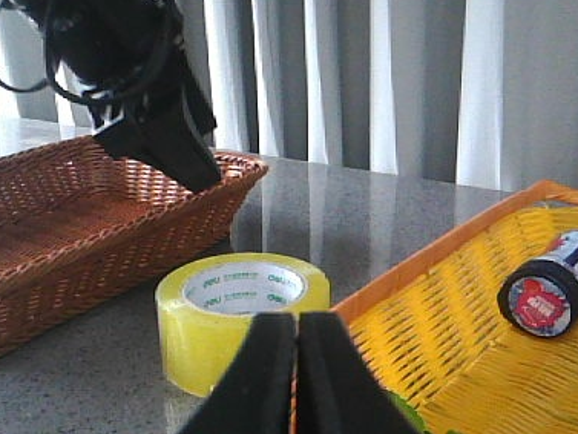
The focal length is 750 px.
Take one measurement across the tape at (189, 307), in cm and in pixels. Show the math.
Physical size ≈ 11.3 cm
Opposite edges: (161, 353), (293, 258)
Size in pixels = √((293 - 161)² + (353 - 258)²) = 163 px
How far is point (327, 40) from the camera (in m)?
0.90
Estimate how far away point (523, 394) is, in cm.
43.2
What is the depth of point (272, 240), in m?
0.69
